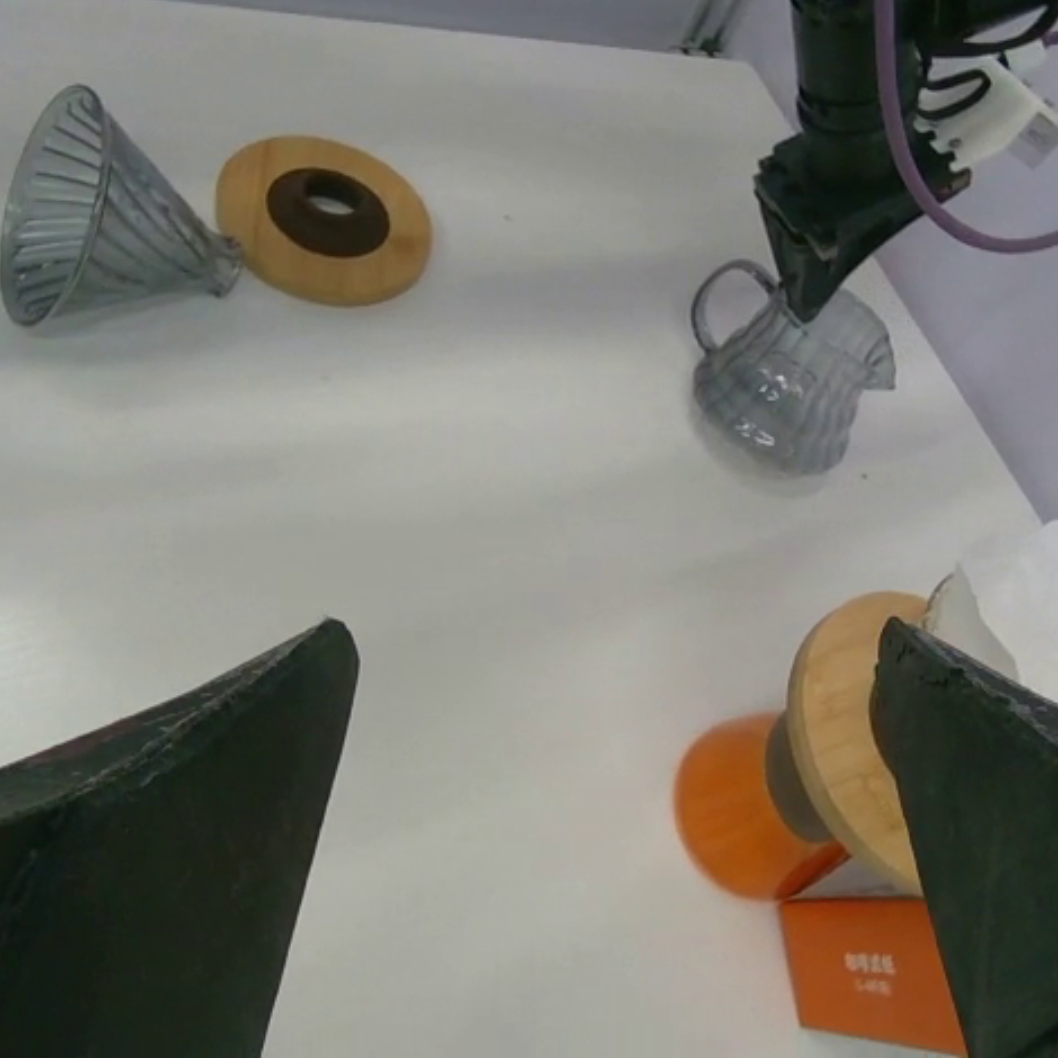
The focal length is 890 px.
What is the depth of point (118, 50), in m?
0.515
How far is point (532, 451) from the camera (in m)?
0.503
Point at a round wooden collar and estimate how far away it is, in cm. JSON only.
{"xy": [332, 226], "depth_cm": 50.0}
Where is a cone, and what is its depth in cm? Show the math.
Location: (102, 230)
Edge pixels: (92, 90), (126, 301)
Apparent span = sqrt((126 - 92)**2 + (301 - 90)**2) = 214 px
Real span ~ 9.1 cm
Depth = focal length * real span / apparent span = 890 * 9.1 / 214 = 37.8 cm
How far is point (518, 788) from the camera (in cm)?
40.8
